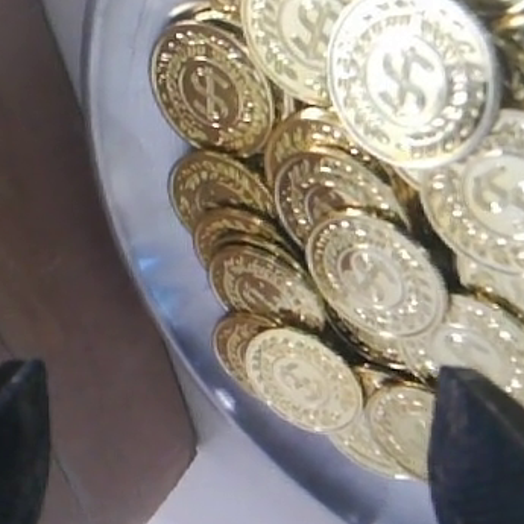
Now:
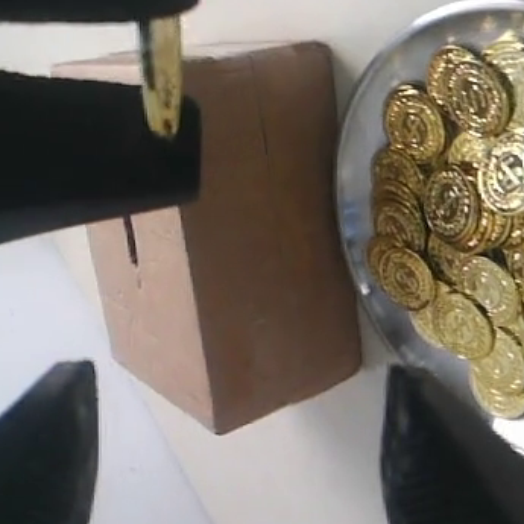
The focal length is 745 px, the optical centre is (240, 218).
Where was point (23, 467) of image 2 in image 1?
on the gripper
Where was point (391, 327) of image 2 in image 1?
[250, 411]
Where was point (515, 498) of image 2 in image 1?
on the gripper
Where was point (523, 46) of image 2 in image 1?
out of view
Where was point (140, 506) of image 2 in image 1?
out of view
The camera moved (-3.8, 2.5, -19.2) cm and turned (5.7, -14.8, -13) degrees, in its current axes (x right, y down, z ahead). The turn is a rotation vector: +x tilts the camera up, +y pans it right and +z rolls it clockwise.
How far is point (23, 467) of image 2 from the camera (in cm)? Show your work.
Same point in image 1: it moves with the camera, so can't triangulate
Depth ≈ 8.3 cm
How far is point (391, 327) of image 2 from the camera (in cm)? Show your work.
Same point in image 1: (250, 411)
Lens distortion: small
Without the rotation = (250, 411) rotated by (-5.7, 14.8, 13) degrees = (393, 519)
Parallax in y = 519 − 327 = 192 px
Pixels from centre = 519 − 218 = 301 px
Depth = (focal length × move down − pixels from centre × move ahead) / parallax = (745 × 2.5 − 301 × (-19.2)) / 192 = (1862.5 − (-5779.2)) / 192 = 7641.7 / 192 = 39.8 cm
